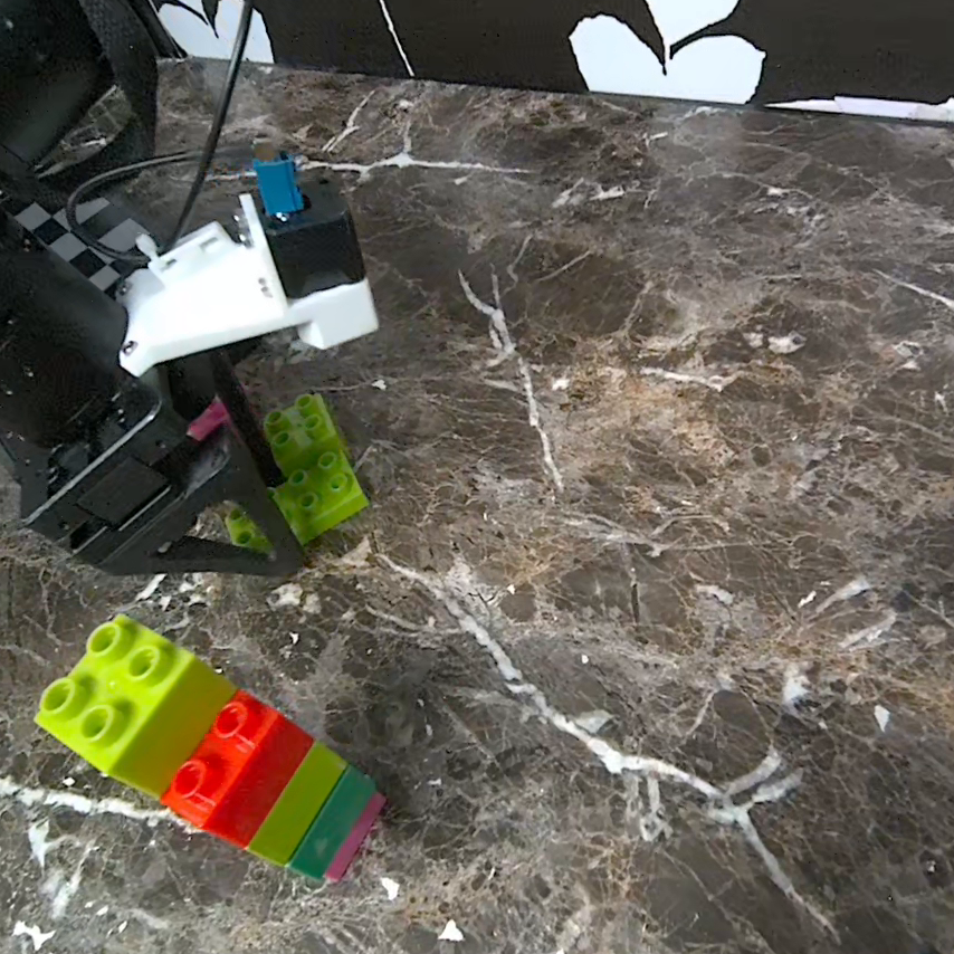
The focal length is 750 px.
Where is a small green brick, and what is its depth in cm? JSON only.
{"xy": [137, 702], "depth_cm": 18.5}
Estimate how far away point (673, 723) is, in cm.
27.8
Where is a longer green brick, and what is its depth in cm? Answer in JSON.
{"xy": [354, 790], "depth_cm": 24.3}
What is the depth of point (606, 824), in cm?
26.4
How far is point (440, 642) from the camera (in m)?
0.315
